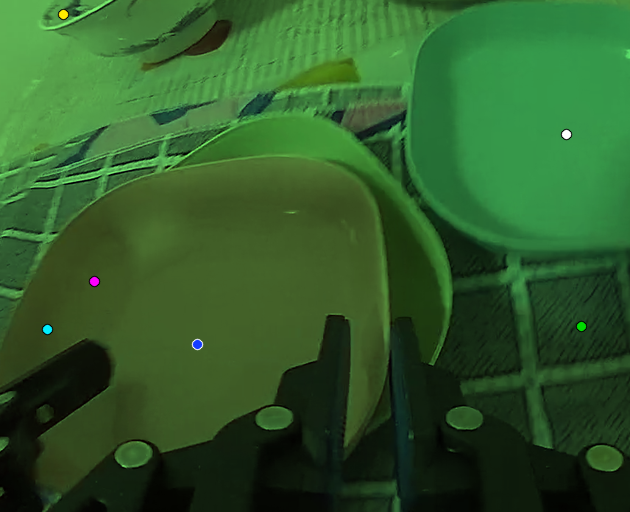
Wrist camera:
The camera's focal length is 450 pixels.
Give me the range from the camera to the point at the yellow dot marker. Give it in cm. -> The point at the yellow dot marker lies at roughly 26.3 centimeters from the camera.
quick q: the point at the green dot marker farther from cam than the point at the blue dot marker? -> Nope.
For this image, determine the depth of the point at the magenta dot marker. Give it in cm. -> The depth of the point at the magenta dot marker is 17.0 centimeters.
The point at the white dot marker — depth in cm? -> The depth of the point at the white dot marker is 15.1 centimeters.
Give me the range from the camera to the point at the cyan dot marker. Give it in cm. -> In camera coordinates, the point at the cyan dot marker has a depth of 15.7 centimeters.
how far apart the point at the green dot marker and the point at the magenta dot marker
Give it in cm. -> The vector from the point at the green dot marker to the point at the magenta dot marker has a length of 17.9 centimeters.
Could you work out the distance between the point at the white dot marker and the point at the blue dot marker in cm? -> Taking depth into account, the point at the white dot marker and the point at the blue dot marker are 15.7 centimeters apart.
